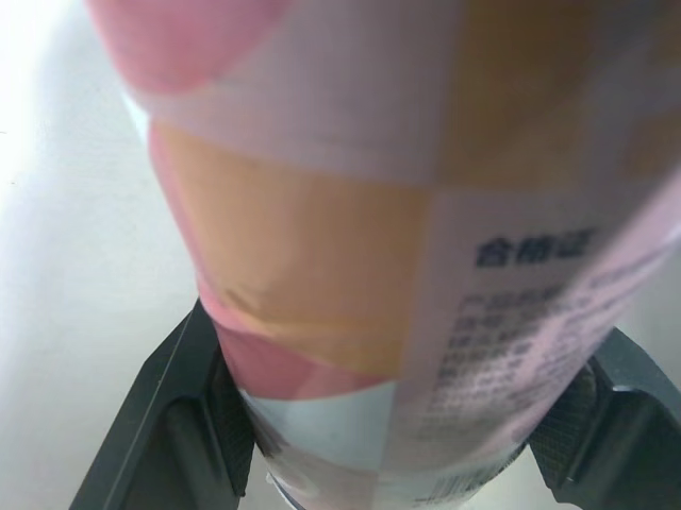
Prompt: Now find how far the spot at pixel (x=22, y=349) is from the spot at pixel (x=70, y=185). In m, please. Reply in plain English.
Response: The direct distance between the spot at pixel (x=70, y=185) and the spot at pixel (x=22, y=349) works out to 0.05 m.

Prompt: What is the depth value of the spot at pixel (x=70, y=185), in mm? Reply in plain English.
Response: The z-distance from the camera to the spot at pixel (x=70, y=185) is 136 mm.

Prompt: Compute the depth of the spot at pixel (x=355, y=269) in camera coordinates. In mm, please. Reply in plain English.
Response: In this image, the depth of the spot at pixel (x=355, y=269) is roughly 47 mm.

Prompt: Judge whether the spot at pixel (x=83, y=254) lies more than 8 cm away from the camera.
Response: Yes.

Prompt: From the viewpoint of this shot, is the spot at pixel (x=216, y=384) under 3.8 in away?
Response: Yes.

